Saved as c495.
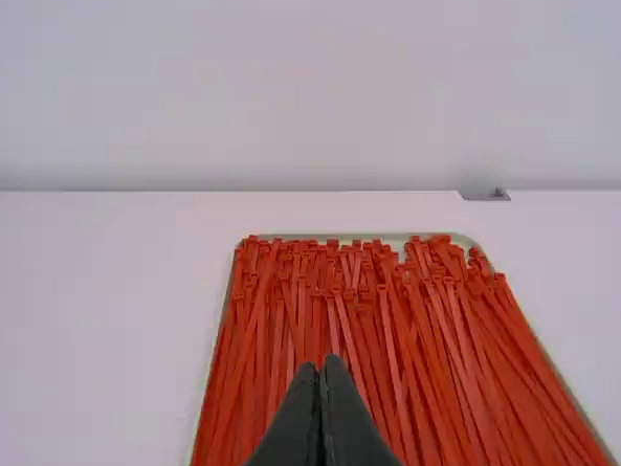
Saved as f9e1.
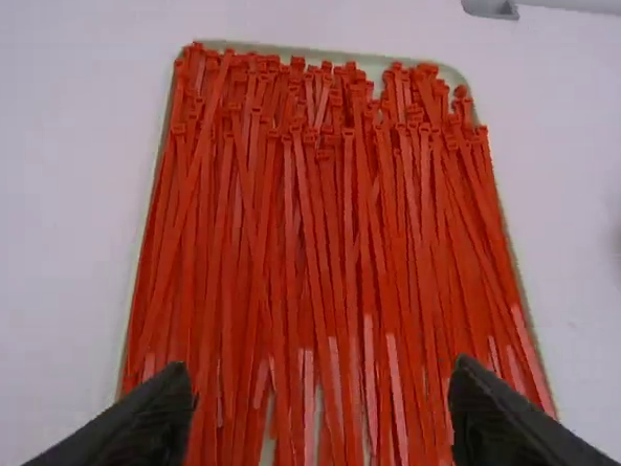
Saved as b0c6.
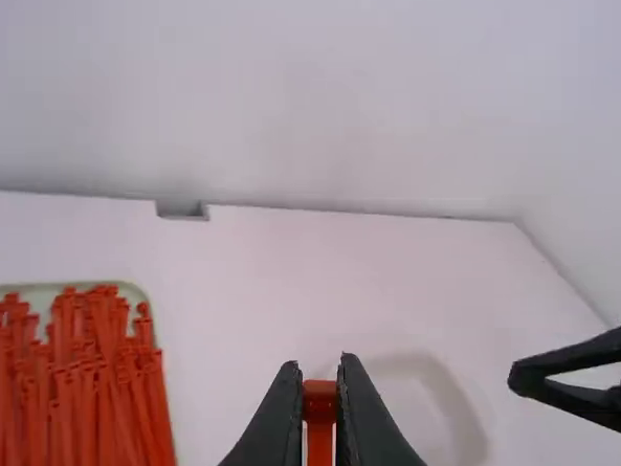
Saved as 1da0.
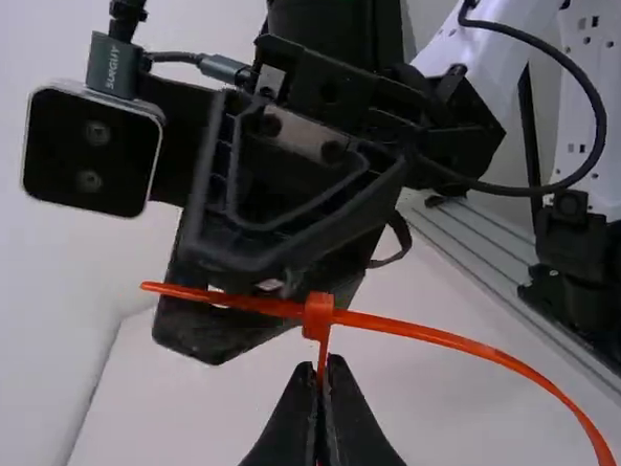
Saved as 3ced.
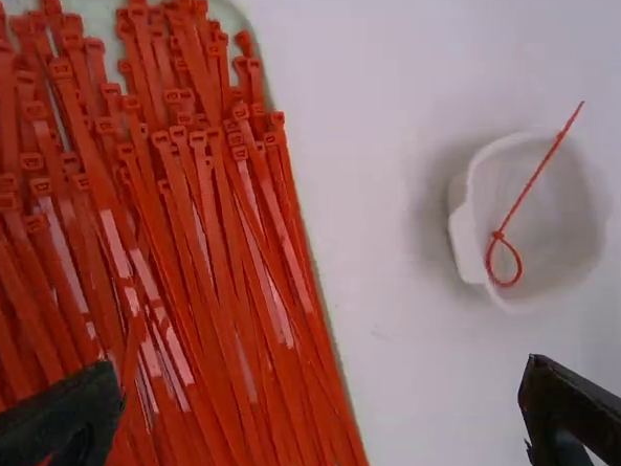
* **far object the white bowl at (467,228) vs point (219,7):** the white bowl at (467,228)
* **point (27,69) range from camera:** 20 cm
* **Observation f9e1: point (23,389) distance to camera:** 23 cm
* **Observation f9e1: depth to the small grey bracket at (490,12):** 46 cm
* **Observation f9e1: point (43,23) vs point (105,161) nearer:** point (105,161)
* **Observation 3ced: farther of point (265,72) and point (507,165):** point (507,165)
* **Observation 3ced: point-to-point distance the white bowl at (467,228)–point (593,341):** 28 cm
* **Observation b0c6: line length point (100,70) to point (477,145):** 59 cm
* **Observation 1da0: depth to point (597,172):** 36 cm
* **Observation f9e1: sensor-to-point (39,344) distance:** 24 cm
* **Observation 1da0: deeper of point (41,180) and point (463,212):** point (463,212)
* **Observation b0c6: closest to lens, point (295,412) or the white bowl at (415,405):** point (295,412)
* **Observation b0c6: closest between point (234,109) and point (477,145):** point (234,109)
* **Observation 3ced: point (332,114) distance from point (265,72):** 6 cm
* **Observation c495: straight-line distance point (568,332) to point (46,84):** 63 cm
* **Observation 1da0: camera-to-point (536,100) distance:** 60 cm
